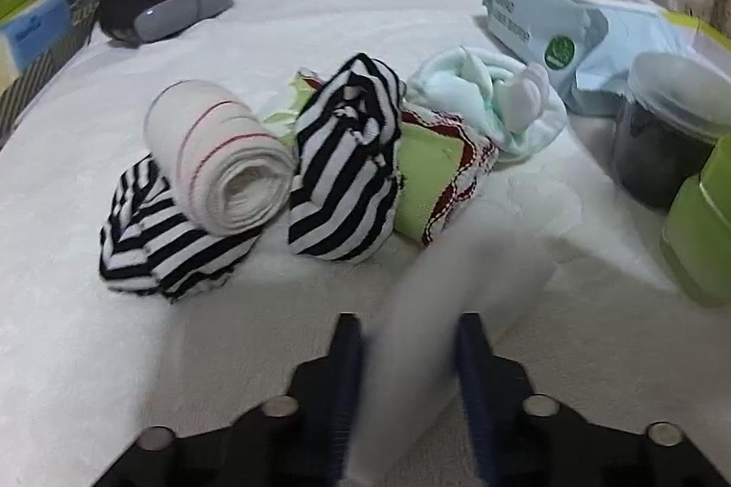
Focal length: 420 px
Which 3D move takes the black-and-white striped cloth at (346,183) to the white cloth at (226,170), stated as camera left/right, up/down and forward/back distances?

43 mm to the left; 5 mm up; 2 mm forward

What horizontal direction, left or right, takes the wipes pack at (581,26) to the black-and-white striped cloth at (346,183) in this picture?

left

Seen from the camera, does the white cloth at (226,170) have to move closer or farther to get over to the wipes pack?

farther

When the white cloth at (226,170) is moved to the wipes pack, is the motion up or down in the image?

up

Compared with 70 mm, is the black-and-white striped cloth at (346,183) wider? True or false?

false

